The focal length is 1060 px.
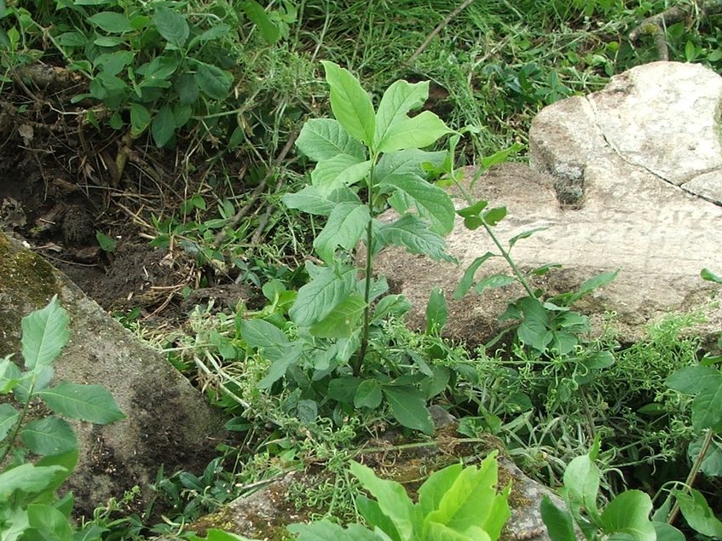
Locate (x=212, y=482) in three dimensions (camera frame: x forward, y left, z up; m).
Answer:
(2.29, 0.32, -0.46)

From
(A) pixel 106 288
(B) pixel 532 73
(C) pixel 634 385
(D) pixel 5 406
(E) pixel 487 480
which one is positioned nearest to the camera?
(E) pixel 487 480

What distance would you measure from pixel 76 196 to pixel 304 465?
1394 mm

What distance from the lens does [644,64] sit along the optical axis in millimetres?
3452

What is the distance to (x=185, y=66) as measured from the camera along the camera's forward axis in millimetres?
3066

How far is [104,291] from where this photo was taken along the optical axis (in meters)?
2.94

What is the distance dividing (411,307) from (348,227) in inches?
24.5

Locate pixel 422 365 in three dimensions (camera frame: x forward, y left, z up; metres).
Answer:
(2.28, -0.13, -0.20)

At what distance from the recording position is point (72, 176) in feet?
10.4

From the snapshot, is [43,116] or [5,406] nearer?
[5,406]

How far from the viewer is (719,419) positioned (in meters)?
2.14

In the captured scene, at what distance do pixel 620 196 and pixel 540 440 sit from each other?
0.82m

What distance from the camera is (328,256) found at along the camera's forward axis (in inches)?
78.7

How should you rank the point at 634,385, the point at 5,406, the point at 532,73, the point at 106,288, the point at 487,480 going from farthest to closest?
the point at 532,73, the point at 106,288, the point at 634,385, the point at 5,406, the point at 487,480

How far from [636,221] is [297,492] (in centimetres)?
123

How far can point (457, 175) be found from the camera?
2322 millimetres

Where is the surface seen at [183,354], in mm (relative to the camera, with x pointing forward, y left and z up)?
(2643, 443, -211)

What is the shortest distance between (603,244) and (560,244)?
10cm

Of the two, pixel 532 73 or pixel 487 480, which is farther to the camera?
pixel 532 73

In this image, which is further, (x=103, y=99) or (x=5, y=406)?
(x=103, y=99)

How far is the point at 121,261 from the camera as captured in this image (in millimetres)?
3034

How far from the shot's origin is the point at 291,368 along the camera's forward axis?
89.7 inches

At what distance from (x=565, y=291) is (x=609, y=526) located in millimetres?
908
